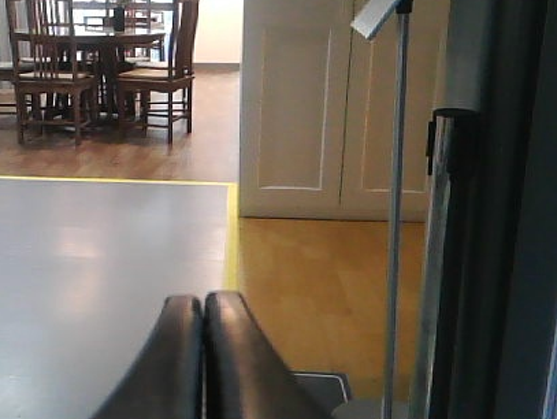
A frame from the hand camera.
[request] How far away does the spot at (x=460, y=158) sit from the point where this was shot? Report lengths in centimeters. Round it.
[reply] Approximately 105 centimeters.
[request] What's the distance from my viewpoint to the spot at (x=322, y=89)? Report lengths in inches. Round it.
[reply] The spot at (x=322, y=89) sits about 125 inches away.
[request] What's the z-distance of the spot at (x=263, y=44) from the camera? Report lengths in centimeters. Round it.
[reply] About 311 centimeters from the camera.
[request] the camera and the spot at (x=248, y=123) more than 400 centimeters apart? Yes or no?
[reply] No
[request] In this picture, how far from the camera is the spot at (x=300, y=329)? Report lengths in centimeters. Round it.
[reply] It's 227 centimeters away.
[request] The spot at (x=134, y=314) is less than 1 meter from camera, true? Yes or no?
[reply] No
